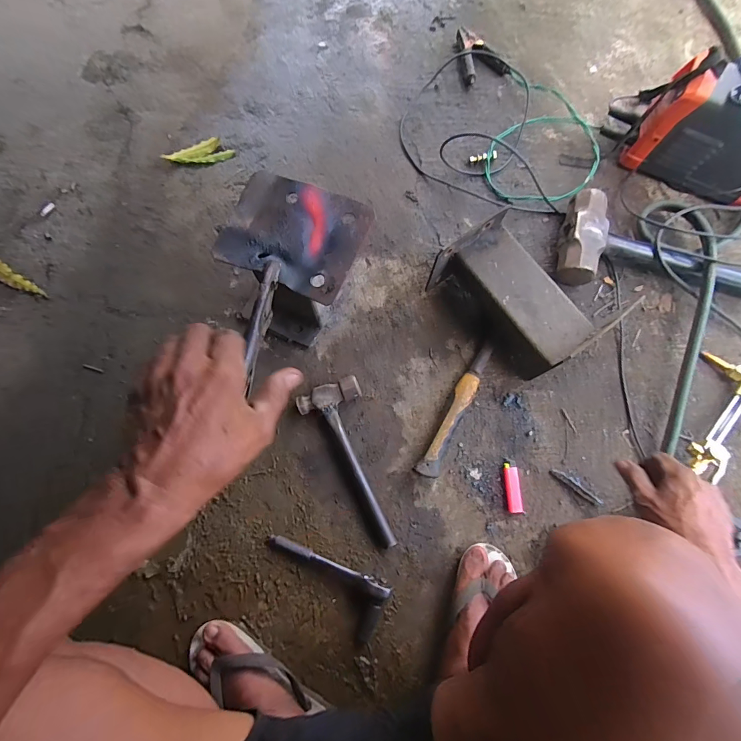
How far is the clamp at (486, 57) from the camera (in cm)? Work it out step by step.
Opposite edges: (457, 30), (474, 82)
True size: about 11.8 cm
Size in the image = sqrt((474 - 457)^2 + (82 - 30)^2) = 55 px
Focal length: about 380 px
Depth = focal length * true size / size in the image = 380 * 11.8 / 55 = 81.5 cm
